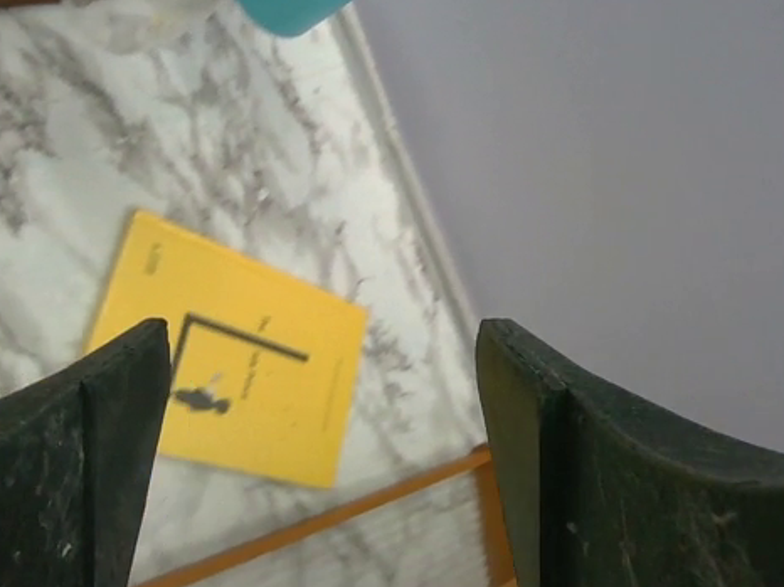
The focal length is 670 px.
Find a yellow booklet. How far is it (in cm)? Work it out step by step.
Position in the image: (268, 345)
Opposite edges: (195, 460), (260, 264)
Apparent span = √((260 - 195)² + (460 - 264)²) = 206 px
Physical span ≈ 14.6 cm
Depth = focal length × physical span / apparent span = 670 × 14.6 / 206 = 47.5 cm
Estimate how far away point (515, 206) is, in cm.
59.8
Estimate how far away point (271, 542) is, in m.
0.461
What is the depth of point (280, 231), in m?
0.533
